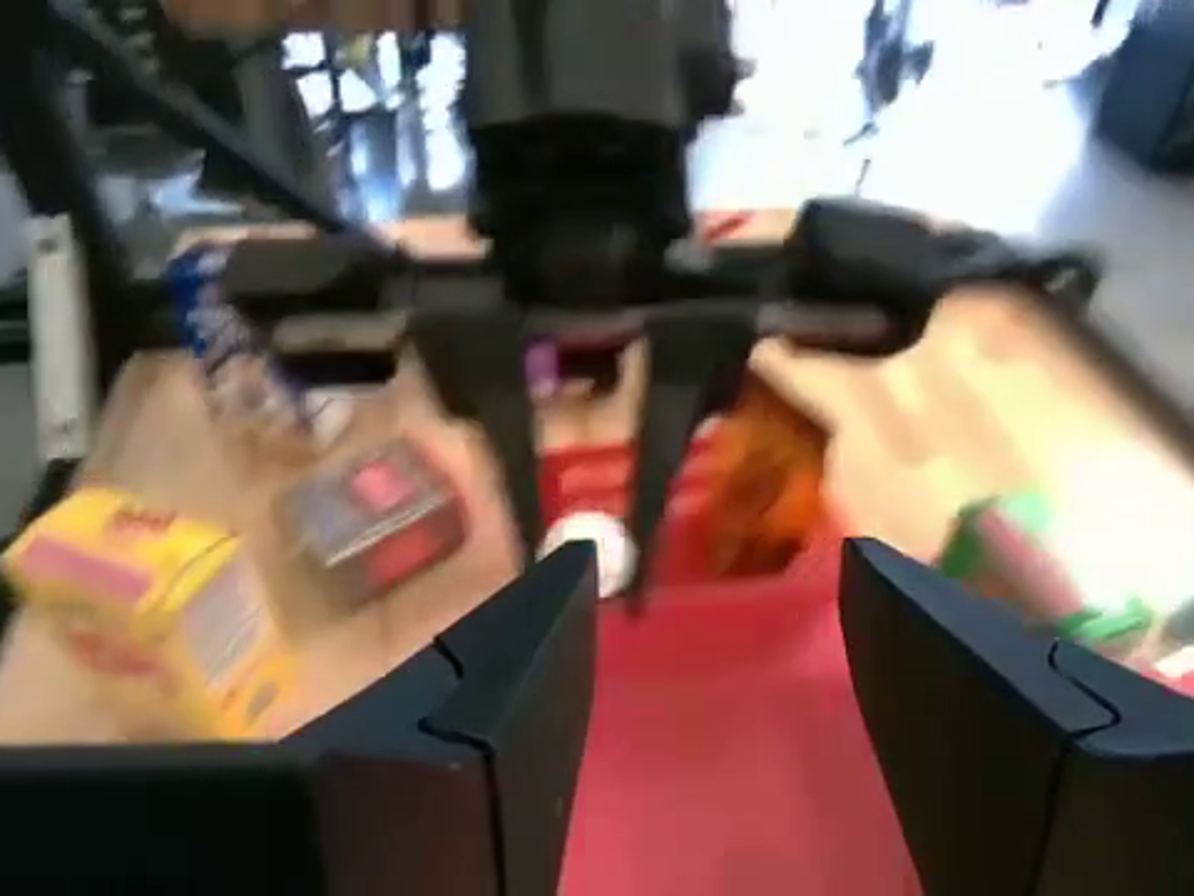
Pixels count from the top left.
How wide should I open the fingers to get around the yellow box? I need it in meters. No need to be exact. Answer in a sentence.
I'd say 0.12 meters.

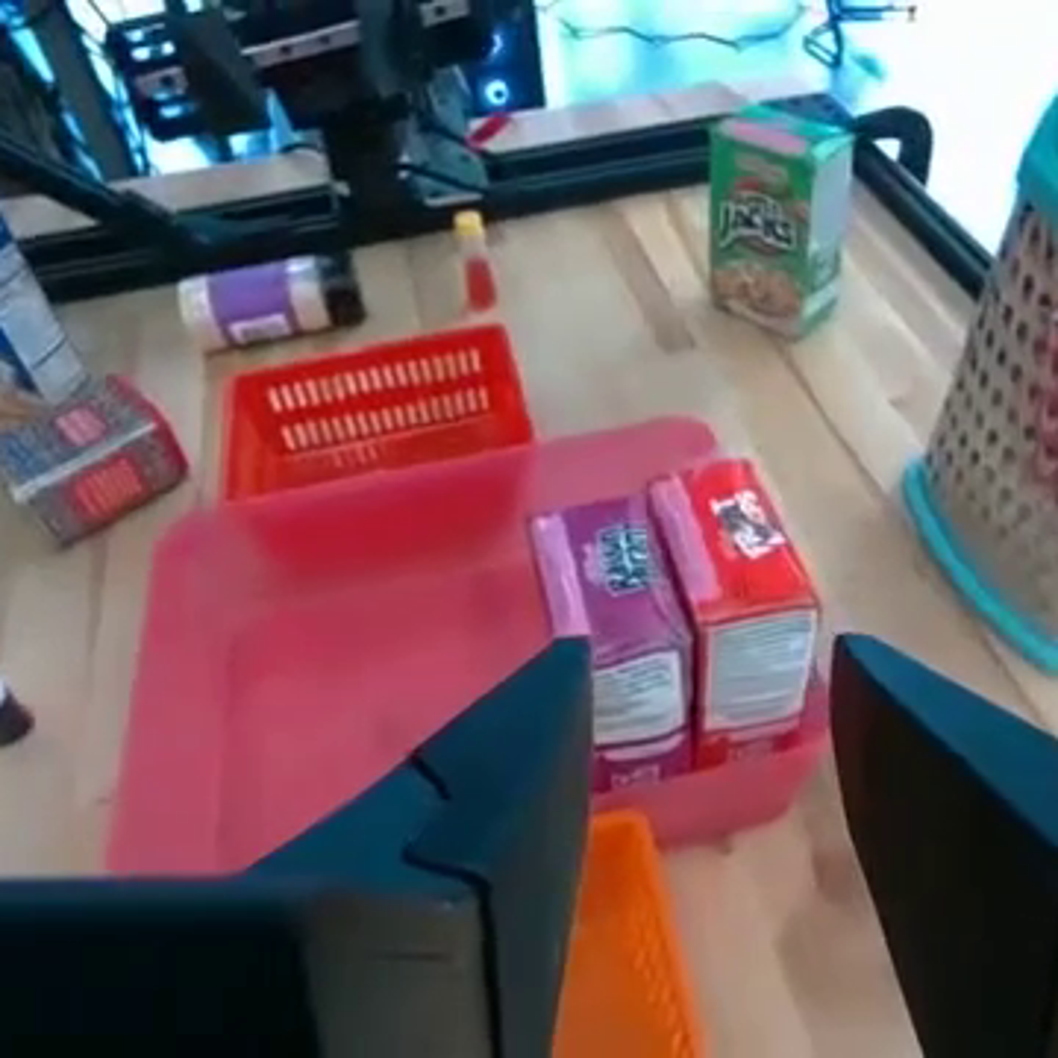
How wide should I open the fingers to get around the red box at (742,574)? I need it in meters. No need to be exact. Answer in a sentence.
I'd say 0.04 meters.

